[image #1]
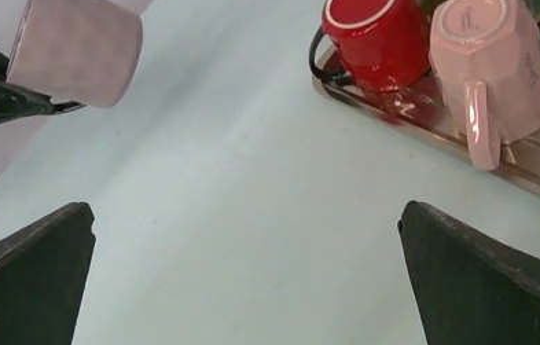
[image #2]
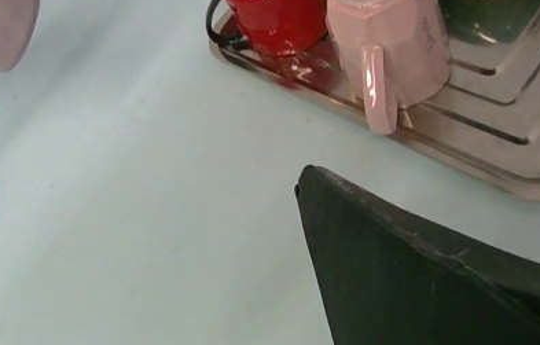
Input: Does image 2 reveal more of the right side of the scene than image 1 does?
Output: yes
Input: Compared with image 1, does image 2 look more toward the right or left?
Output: right
